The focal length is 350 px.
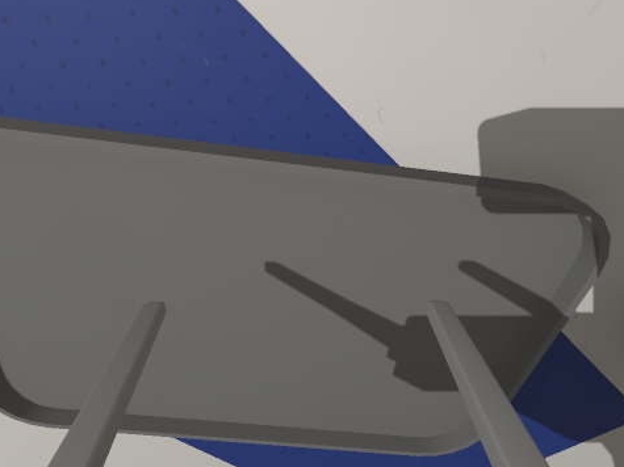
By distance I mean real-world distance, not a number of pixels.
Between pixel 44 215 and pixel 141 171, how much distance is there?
0.048 metres

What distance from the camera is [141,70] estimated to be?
0.374 feet

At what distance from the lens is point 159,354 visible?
18.1cm

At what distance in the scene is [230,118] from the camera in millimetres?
124

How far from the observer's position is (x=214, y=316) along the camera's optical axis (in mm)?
169

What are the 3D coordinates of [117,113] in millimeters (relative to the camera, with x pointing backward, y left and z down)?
(-121, 71, -44)

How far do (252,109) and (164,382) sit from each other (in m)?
0.158

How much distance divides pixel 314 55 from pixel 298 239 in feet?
0.231

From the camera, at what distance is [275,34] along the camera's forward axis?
11.2 cm

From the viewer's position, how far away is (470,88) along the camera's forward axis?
0.124 meters

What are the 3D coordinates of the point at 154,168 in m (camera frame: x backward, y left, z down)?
(-0.129, 0.061, -0.025)

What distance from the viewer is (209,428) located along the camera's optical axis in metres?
0.208

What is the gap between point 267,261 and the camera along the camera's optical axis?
15.4 centimetres

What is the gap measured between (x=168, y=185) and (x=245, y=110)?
4.2cm
